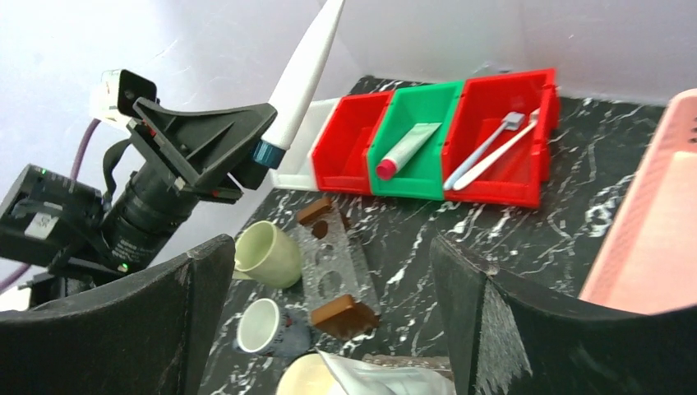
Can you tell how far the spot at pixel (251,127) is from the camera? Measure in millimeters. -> 280 mm
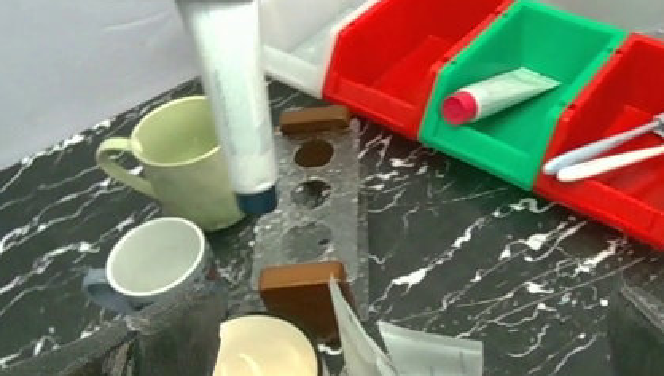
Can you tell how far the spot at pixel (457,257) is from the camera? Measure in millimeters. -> 567 mm
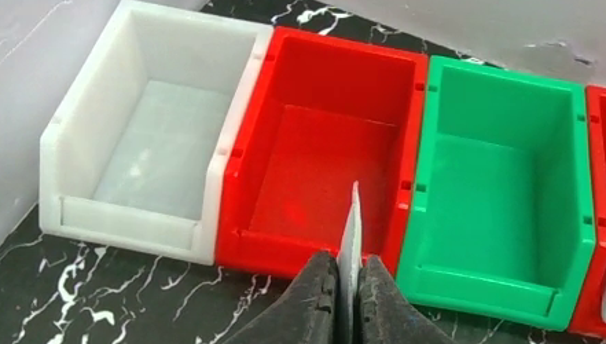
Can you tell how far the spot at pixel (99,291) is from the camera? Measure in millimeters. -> 420 mm
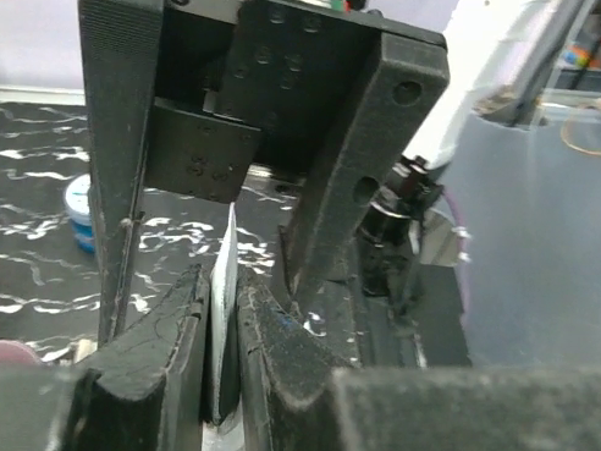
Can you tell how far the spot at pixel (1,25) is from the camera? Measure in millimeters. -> 713 mm
